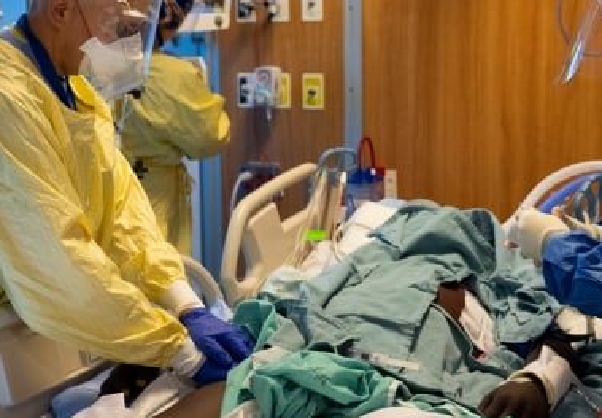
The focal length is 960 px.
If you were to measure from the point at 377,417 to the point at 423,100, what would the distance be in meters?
2.52

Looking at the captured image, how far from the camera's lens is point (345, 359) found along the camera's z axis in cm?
185

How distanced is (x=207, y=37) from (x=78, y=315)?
2.67m

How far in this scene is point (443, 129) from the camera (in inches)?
158

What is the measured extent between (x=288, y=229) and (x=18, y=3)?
253cm

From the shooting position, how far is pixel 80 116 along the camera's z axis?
2.14m

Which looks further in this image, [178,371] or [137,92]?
[137,92]

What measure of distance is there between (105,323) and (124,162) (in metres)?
0.63

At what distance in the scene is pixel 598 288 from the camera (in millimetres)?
1726

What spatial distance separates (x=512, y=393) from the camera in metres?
1.81

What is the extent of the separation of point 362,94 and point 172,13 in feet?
3.81

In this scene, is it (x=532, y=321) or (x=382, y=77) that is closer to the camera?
(x=532, y=321)

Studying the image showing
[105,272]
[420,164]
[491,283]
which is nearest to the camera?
[105,272]

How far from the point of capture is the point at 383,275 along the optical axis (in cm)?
234

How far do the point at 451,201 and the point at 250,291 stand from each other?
1460 millimetres

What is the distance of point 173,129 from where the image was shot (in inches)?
133

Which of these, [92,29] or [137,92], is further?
[137,92]

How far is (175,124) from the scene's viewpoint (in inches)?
132

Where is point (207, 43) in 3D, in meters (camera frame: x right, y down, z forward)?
(-0.43, -0.76, 4.40)

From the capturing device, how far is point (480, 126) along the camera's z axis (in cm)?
393

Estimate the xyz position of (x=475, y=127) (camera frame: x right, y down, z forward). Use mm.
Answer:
(727, -337, 3938)

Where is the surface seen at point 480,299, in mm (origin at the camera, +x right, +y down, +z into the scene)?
(448, 225, 2387)

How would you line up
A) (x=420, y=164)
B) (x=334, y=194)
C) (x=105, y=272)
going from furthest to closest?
1. (x=420, y=164)
2. (x=334, y=194)
3. (x=105, y=272)
